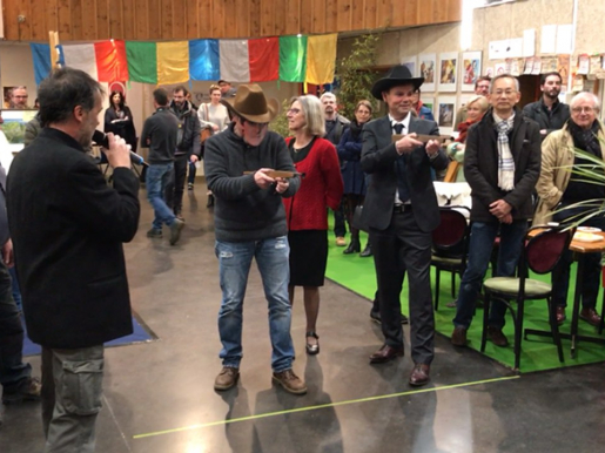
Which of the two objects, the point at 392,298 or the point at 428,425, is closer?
the point at 428,425

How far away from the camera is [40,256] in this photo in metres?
2.39

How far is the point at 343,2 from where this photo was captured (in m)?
11.3

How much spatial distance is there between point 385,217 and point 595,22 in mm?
5146

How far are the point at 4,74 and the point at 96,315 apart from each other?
11921 millimetres

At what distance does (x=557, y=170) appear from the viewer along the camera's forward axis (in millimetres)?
5304

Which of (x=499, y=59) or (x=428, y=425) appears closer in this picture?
(x=428, y=425)

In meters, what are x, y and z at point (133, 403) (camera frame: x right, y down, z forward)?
(-0.91, 0.95, 3.79)

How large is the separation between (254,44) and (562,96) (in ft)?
17.2

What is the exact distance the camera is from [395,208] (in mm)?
4125

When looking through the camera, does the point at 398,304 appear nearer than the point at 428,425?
No

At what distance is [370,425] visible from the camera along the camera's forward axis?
3.57 meters

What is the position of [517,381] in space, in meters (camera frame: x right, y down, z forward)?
(1.23, 0.90, 4.16)

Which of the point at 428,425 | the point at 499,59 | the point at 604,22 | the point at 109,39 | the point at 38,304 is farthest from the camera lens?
the point at 109,39

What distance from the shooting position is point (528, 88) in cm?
936

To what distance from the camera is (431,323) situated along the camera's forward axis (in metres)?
4.14

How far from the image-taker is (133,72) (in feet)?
37.2

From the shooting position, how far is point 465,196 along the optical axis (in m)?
5.86

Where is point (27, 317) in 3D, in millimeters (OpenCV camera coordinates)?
(-969, 321, 2469)

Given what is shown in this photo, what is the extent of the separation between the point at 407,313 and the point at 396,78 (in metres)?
2.07

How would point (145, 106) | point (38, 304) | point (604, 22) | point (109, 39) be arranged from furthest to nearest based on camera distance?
1. point (145, 106)
2. point (109, 39)
3. point (604, 22)
4. point (38, 304)

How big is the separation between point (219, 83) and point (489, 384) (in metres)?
7.52

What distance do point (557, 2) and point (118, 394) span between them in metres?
6.96
